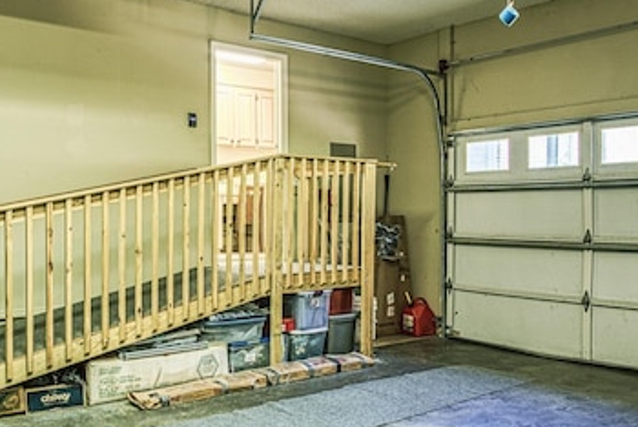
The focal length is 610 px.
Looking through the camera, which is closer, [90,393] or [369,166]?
[90,393]

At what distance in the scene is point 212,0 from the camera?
6154 millimetres

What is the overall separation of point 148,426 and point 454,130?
197 inches

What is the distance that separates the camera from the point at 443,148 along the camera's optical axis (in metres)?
7.43

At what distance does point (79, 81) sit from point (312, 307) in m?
2.94

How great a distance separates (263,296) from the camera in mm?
5315

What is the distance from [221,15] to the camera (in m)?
6.38

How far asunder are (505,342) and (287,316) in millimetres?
2626

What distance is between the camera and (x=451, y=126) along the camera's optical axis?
7415 millimetres

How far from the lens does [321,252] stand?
5.73 meters

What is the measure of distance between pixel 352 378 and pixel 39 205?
9.66 ft

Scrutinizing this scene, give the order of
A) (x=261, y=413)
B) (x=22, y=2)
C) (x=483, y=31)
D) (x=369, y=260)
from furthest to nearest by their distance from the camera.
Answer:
(x=483, y=31)
(x=369, y=260)
(x=22, y=2)
(x=261, y=413)

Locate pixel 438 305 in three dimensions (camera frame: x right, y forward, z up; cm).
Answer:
(141, 743, -112)

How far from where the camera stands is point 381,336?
7.26 m

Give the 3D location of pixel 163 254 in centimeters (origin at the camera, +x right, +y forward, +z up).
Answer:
(-150, 567, -40)

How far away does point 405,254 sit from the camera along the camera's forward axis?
7.74 metres

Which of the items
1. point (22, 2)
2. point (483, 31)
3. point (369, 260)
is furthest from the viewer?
point (483, 31)

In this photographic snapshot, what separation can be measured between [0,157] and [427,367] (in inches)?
166

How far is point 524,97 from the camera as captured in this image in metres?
6.78

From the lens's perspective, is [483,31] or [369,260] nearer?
[369,260]

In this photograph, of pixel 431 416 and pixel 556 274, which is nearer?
pixel 431 416

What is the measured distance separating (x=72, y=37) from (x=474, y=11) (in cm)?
420

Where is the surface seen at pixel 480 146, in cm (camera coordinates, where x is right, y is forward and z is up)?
(178, 713, 72)
